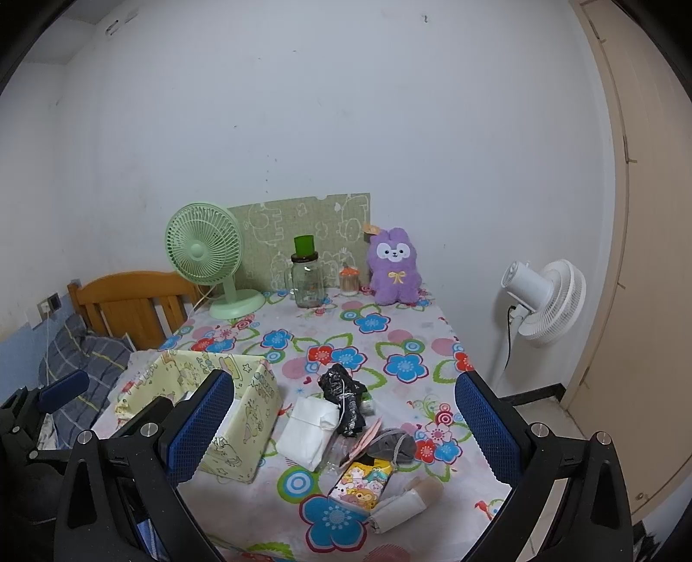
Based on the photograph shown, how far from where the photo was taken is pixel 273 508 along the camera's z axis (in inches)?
9.03

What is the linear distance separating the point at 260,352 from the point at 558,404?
152.0 centimetres

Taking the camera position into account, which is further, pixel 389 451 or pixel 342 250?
pixel 342 250

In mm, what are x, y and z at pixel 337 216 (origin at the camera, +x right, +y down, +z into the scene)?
(-18, -233, 759)

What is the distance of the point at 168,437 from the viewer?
0.202ft

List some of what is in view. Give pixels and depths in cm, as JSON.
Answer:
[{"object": "grey pouch", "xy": [391, 445], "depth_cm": 26.4}, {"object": "purple plush bunny", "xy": [393, 268], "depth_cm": 68.5}, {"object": "pale yellow fabric box", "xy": [242, 437], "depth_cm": 25.6}, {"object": "white folded pack", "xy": [309, 425], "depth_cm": 29.2}, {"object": "beige roll", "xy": [406, 503], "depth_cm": 21.4}, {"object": "cartoon-print pack", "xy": [363, 478], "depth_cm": 24.8}]

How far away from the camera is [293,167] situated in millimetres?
700

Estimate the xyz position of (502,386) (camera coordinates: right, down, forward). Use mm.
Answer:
(740, 421, 1035)

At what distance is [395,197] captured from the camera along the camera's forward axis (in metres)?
0.730

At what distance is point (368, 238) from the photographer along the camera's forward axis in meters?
0.783

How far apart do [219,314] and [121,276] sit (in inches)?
22.81

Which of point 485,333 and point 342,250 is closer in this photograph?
point 342,250

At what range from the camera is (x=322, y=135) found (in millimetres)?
659

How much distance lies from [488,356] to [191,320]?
1.082 m

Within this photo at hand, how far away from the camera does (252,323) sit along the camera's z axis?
66.0 centimetres

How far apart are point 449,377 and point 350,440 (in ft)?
0.702

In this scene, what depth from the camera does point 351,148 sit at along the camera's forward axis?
67.4cm

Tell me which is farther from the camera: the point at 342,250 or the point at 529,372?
the point at 529,372
